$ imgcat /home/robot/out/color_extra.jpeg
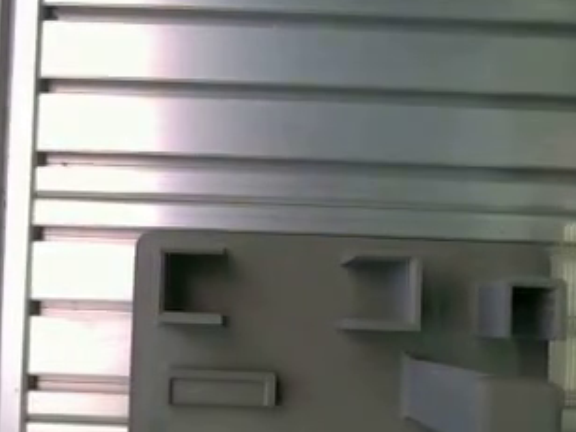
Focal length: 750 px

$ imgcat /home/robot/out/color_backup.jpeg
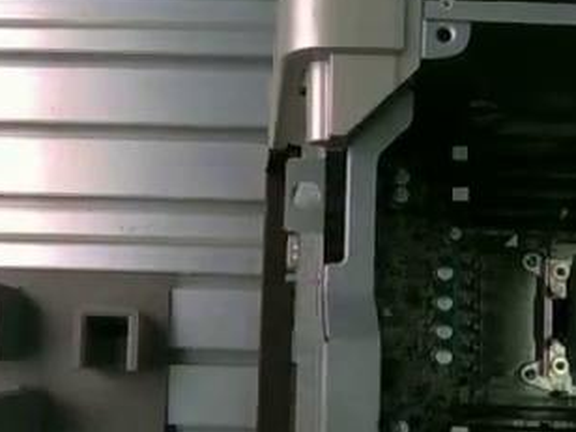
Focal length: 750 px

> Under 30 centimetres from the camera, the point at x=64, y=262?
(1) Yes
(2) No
(2) No
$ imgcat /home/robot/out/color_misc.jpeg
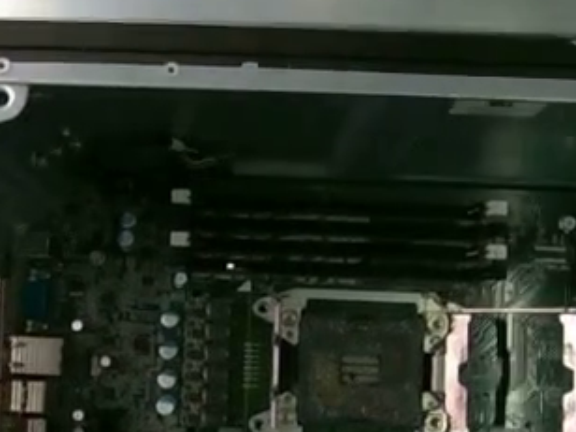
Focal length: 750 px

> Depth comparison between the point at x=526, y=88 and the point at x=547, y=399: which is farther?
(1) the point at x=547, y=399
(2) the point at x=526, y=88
(1) the point at x=547, y=399
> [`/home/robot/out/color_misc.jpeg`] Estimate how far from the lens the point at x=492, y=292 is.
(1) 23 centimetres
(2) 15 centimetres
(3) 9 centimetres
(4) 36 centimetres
(4) 36 centimetres
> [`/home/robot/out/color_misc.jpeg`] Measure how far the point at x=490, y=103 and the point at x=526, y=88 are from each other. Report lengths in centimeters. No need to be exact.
1 centimetre
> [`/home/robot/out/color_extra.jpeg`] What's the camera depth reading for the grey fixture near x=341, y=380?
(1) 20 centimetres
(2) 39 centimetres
(2) 39 centimetres
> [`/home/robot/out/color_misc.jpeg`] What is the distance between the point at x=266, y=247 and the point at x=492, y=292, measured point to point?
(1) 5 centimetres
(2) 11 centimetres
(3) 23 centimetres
(2) 11 centimetres
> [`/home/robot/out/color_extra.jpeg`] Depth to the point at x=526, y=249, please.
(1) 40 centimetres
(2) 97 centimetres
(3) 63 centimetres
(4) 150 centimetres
(1) 40 centimetres
